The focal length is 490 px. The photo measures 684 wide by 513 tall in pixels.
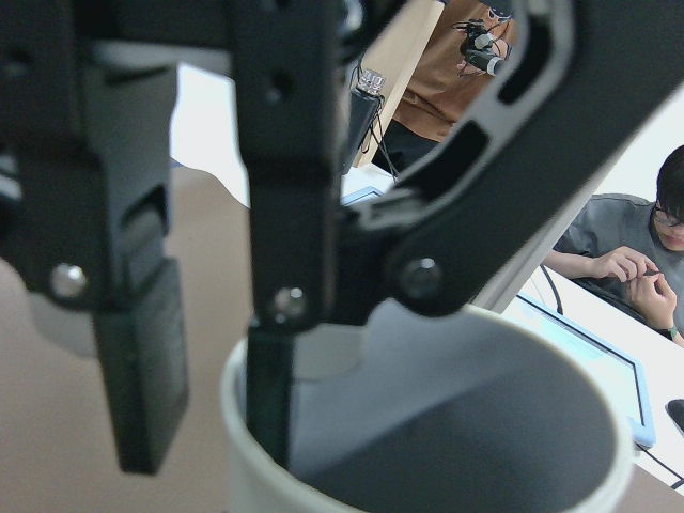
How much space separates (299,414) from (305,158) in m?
0.091

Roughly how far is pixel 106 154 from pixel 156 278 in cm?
2.5

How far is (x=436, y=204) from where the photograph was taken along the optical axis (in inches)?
2.92

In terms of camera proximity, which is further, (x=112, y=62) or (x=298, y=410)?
(x=298, y=410)

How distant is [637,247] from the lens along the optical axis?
1.247 metres

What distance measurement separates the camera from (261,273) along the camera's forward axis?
73mm

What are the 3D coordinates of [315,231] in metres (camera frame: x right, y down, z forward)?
(-0.004, -0.003, 0.070)

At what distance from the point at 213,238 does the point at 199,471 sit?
0.897 feet

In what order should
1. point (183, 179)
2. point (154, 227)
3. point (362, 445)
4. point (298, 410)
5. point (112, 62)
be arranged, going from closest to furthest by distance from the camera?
point (112, 62), point (154, 227), point (298, 410), point (362, 445), point (183, 179)

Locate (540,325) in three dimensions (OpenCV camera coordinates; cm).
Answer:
(33.7, 12.1, 84.6)

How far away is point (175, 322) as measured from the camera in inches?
3.77

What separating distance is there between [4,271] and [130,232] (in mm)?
392

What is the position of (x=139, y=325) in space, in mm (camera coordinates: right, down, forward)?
(-33, 12, 81)

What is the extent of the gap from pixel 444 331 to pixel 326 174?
9.1cm

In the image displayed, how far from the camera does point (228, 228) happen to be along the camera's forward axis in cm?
56.5

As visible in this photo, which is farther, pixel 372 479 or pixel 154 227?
pixel 372 479

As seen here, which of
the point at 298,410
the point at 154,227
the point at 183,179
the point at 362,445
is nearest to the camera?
the point at 154,227

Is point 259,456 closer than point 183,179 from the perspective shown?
Yes

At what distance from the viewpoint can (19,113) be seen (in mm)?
60

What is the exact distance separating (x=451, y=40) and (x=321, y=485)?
144.2cm

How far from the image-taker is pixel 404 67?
1.094 metres

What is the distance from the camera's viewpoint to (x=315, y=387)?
0.141 m

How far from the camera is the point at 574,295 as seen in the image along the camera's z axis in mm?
1088
